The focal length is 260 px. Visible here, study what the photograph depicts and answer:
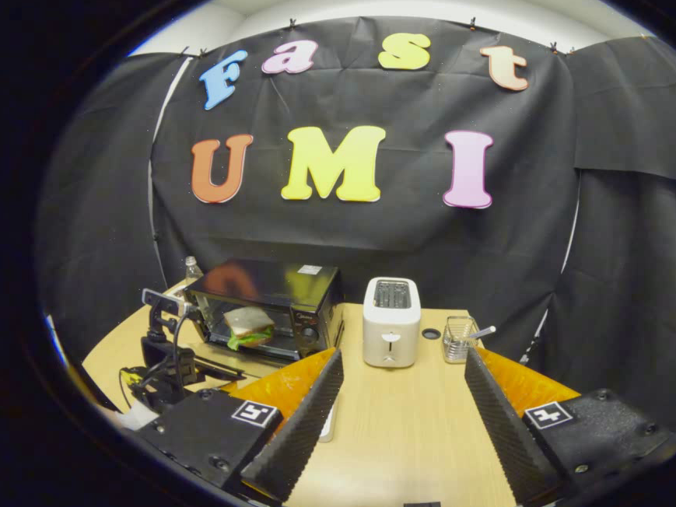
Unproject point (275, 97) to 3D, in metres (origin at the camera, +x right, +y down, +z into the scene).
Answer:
(-0.294, -0.688, 0.793)

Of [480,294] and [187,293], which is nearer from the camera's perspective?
[187,293]

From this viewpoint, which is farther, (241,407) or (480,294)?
(480,294)

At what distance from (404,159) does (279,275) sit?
566 millimetres

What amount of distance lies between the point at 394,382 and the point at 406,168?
713mm

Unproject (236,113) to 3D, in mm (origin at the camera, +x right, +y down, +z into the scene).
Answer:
(-469, -648, 832)

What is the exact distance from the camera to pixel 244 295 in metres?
0.494

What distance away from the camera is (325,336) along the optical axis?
47.8 centimetres

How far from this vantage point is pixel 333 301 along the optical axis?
1.904 feet

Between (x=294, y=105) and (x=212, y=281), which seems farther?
(x=294, y=105)

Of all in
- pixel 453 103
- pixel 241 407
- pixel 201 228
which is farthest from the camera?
pixel 201 228

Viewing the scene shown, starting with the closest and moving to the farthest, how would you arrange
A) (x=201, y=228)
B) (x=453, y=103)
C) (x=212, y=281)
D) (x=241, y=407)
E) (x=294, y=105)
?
(x=241, y=407) → (x=212, y=281) → (x=453, y=103) → (x=294, y=105) → (x=201, y=228)

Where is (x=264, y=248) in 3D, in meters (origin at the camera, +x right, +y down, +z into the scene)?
(-0.291, -0.022, 0.949)

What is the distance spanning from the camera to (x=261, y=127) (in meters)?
0.841

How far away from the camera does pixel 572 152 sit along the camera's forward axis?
20.68 inches

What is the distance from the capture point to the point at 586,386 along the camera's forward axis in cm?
39.0

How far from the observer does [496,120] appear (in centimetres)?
60.4

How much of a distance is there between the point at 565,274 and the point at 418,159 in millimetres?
742

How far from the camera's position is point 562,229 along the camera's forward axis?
2.042ft

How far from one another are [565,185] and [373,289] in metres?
0.799

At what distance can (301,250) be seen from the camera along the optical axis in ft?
3.008

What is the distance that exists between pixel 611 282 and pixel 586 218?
28.2 cm

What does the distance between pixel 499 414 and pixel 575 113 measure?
1.114 meters
